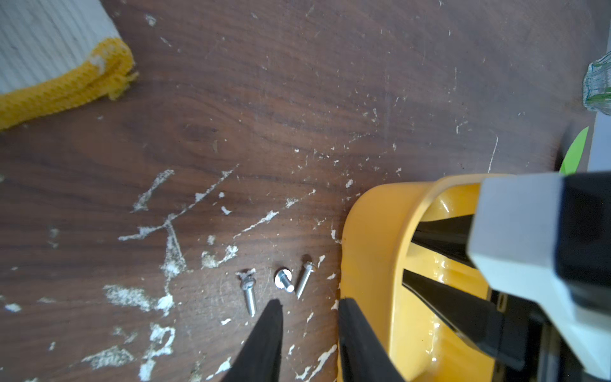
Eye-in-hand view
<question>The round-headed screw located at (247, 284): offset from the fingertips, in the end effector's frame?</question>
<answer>Left 3.8 cm, down 2.2 cm and forward 3.2 cm</answer>
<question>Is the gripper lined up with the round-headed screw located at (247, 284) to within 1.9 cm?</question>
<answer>No</answer>
